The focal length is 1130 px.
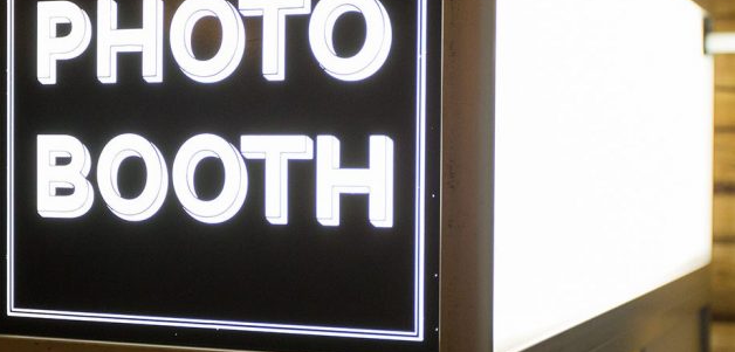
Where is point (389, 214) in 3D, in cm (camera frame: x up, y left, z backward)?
(-5, -3, -134)

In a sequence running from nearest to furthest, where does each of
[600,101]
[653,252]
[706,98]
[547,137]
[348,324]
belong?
[348,324] → [547,137] → [600,101] → [653,252] → [706,98]

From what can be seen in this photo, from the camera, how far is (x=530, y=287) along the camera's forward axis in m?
1.56

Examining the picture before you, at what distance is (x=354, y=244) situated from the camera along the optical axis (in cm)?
136

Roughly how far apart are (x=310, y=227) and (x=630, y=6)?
3.27 feet

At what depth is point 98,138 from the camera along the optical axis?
146 centimetres

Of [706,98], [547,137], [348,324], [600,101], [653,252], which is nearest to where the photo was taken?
[348,324]

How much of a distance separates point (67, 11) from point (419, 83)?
19.2 inches

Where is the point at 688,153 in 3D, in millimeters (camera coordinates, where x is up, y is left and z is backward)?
(52, -750, -2648)

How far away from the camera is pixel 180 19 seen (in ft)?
4.64

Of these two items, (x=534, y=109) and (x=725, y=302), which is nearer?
(x=534, y=109)

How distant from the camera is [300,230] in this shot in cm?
138

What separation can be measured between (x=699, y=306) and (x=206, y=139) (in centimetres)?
170

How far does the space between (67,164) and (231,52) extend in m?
0.28

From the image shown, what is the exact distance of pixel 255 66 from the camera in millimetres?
1391

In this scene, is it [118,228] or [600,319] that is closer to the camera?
[118,228]

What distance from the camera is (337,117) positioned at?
4.46 ft

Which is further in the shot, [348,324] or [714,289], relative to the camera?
[714,289]

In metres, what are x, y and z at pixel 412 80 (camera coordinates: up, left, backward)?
(0.11, -0.05, -1.33)

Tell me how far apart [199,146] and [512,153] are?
403mm

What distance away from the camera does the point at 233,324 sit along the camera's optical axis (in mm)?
1410

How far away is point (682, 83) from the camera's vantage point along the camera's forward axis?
2560 millimetres

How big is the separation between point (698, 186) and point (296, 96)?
1.62 meters
